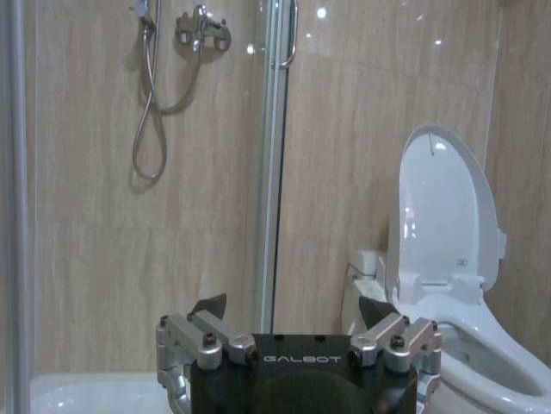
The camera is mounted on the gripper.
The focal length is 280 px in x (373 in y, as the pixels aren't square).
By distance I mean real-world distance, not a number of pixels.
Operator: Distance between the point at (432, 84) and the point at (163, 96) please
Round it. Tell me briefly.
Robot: It comes to 1.17 meters.
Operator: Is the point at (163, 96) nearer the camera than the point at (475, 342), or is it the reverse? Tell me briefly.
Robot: The point at (475, 342) is closer.
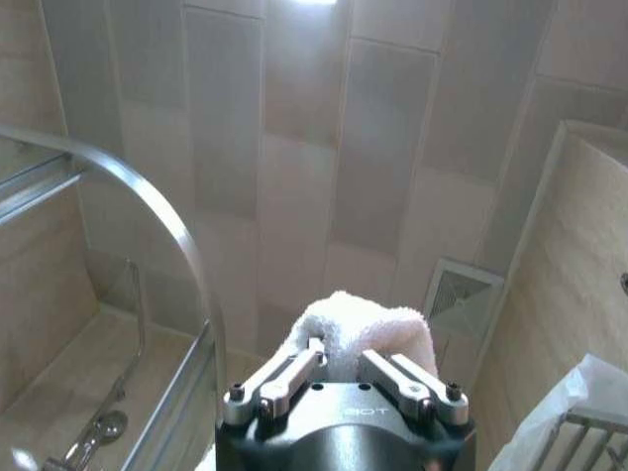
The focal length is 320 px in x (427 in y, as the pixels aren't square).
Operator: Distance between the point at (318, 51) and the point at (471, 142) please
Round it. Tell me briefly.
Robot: It comes to 0.59 meters.
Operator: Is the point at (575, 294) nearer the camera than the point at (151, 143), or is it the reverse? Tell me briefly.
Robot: The point at (575, 294) is closer.
